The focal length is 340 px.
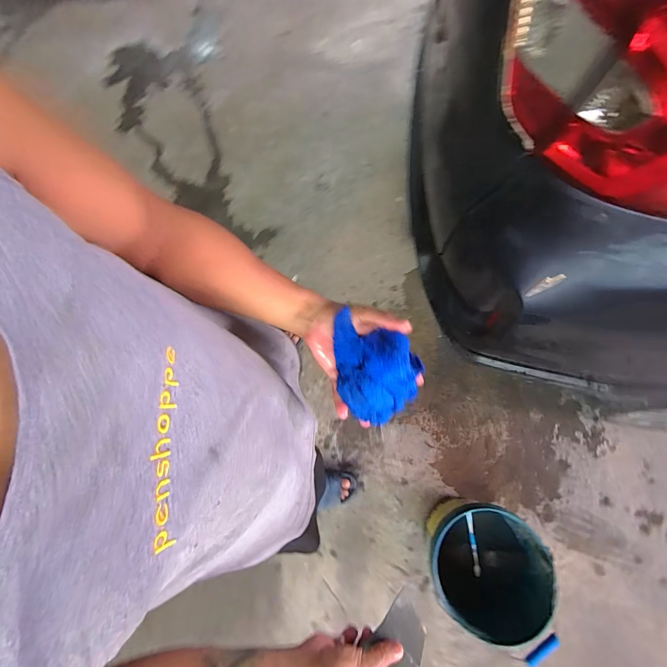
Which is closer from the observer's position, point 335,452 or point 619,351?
point 619,351

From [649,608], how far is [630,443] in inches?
20.46

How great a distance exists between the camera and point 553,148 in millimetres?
450

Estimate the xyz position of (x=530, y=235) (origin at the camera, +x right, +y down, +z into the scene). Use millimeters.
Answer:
(315, -157, 538)

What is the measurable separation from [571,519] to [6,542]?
61.27 inches

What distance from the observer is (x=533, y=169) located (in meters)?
0.487

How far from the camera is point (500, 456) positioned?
127.7cm

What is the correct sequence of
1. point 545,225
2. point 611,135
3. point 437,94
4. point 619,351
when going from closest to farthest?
1. point 611,135
2. point 545,225
3. point 619,351
4. point 437,94

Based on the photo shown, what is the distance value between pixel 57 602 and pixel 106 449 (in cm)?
7.6

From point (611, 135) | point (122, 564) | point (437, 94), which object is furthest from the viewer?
point (437, 94)

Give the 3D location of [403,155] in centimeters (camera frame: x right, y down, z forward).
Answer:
(35.1, -90.1, 169.5)

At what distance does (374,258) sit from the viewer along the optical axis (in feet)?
5.075

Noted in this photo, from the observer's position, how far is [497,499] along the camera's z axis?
4.024ft

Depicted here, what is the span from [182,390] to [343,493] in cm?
110.3

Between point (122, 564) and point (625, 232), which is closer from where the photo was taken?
point (122, 564)

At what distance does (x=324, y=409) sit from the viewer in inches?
52.79

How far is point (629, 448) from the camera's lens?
1.254 m

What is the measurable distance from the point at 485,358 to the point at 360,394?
0.532 m

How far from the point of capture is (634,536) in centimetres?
118.3

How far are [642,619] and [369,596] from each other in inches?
34.64

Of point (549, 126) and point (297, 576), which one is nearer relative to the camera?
point (549, 126)

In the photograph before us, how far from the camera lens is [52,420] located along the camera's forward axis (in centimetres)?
17.9

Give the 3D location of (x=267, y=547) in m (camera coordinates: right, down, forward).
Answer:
(-0.102, 0.330, 0.517)
